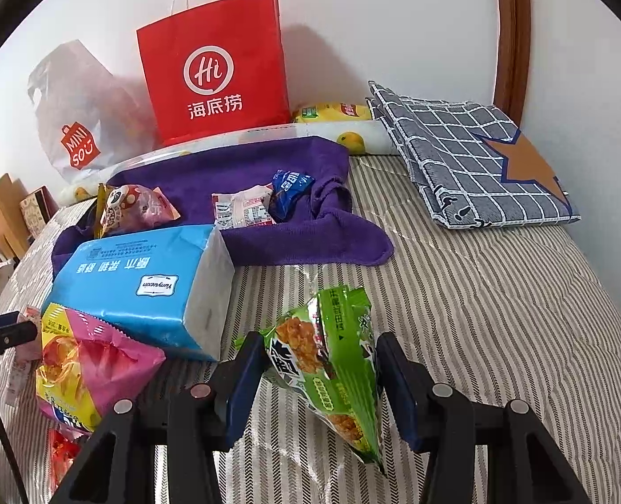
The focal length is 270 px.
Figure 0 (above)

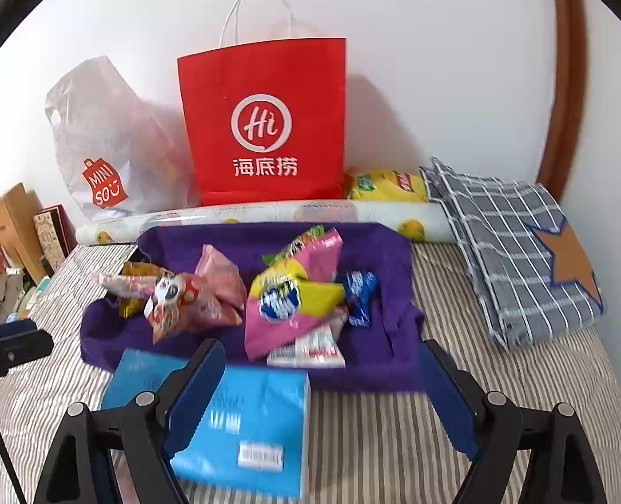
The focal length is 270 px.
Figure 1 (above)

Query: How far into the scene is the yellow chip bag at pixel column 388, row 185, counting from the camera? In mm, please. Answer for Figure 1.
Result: 418
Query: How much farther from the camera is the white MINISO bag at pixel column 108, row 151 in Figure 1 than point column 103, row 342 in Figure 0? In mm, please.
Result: 185
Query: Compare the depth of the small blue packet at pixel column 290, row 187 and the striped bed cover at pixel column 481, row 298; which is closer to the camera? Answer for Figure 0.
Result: striped bed cover
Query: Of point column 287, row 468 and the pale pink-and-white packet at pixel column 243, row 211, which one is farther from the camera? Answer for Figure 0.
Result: pale pink-and-white packet at pixel column 243, row 211
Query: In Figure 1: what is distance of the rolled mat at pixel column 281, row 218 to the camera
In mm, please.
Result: 354
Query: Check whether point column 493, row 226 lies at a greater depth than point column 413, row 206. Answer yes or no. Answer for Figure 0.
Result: No
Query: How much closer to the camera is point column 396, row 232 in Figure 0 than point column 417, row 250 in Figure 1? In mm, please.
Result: 107
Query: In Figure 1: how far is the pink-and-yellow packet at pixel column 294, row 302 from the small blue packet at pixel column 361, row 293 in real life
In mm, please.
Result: 78
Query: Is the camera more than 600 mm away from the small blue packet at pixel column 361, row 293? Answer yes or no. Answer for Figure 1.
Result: No
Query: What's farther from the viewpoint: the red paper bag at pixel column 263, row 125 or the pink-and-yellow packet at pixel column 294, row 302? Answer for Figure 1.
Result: red paper bag
